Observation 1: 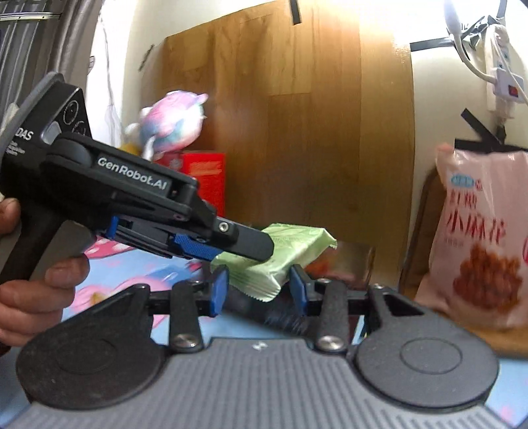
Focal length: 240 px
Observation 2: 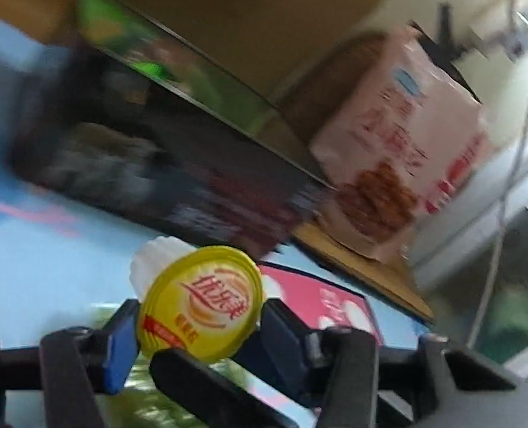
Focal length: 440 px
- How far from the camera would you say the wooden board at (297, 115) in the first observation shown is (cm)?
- 40.4 cm
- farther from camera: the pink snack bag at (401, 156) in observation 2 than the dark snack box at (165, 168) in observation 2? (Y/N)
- Y
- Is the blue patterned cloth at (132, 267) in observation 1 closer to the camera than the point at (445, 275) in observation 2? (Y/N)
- Y
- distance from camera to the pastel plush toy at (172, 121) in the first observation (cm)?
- 44.6 cm
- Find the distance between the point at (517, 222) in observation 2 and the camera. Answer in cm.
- 66.4 cm
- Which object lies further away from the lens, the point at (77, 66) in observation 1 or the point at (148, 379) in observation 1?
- the point at (77, 66) in observation 1
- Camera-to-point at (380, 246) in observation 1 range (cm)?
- 38.1 cm
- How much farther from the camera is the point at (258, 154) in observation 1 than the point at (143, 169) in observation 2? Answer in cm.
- 23.8 cm
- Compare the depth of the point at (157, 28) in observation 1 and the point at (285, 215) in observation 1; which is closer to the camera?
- the point at (285, 215) in observation 1
